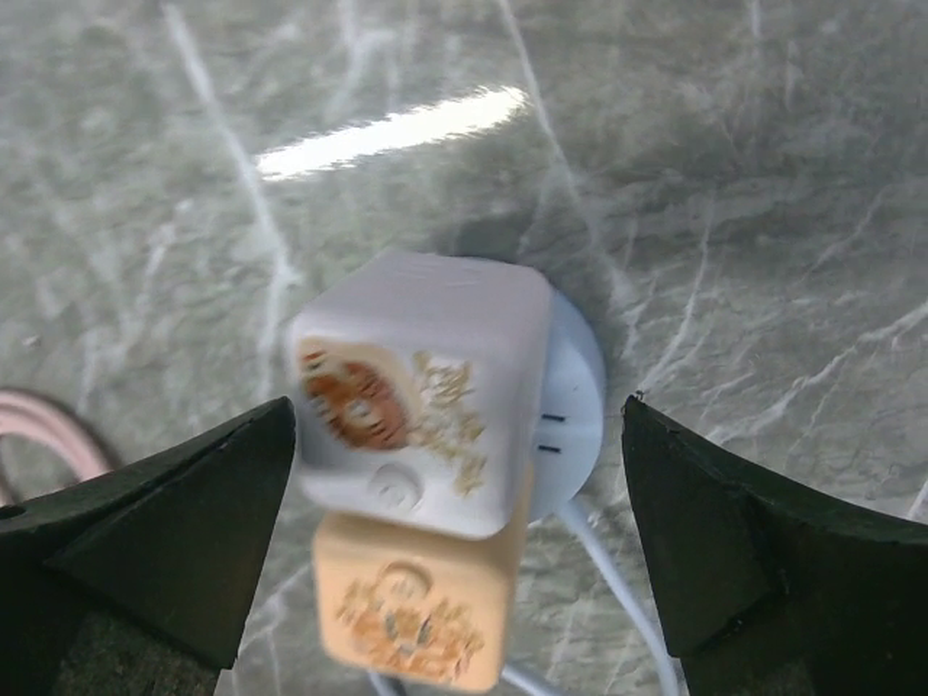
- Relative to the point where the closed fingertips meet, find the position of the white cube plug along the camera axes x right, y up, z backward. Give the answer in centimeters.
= (-0.6, 1.0, 2.4)
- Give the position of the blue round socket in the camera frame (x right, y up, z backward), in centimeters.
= (3.4, -1.2, -18.4)
